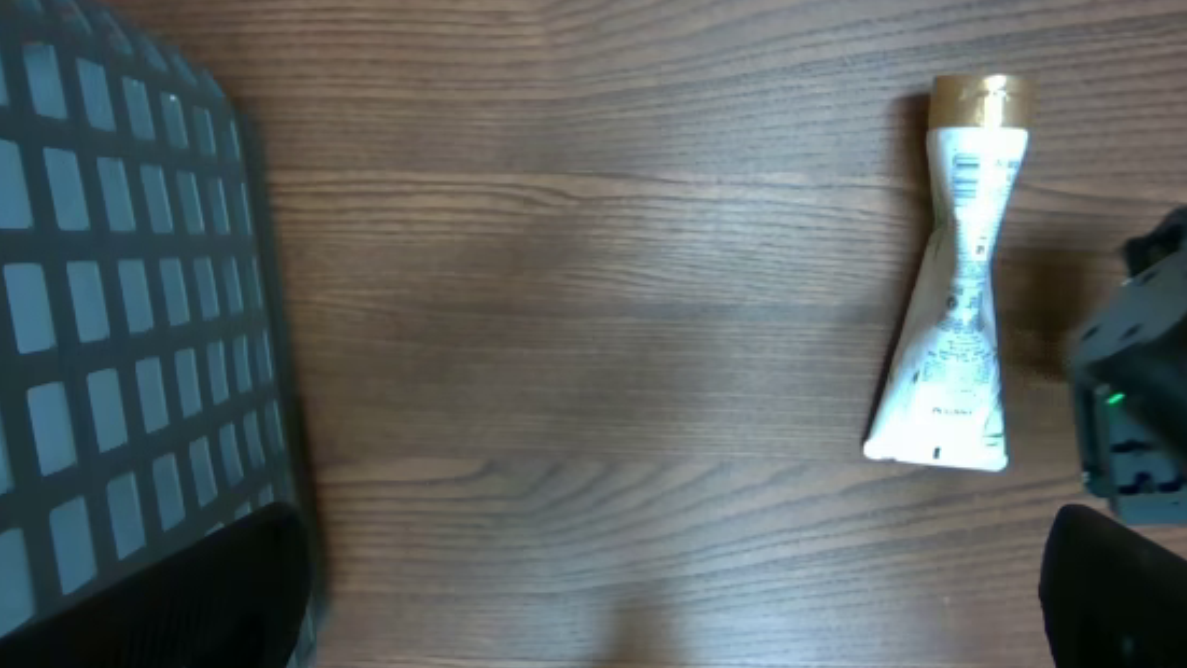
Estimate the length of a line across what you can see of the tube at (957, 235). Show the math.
Actual span ≈ 20.3 cm
Edges: (934, 463), (973, 77)
Span in the image = √((973 − 934)² + (463 − 77)²) = 388 px
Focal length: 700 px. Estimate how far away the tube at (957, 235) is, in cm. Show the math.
Depth = focal length × actual span / span in the image = 700 × 20.3 / 388 = 36.6 cm
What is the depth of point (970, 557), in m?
0.41
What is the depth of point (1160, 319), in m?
0.21
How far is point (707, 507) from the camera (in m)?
0.41
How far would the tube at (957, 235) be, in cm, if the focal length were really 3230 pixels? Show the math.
Depth = focal length × actual span / span in the image = 3230 × 20.3 / 388 = 169.0 cm
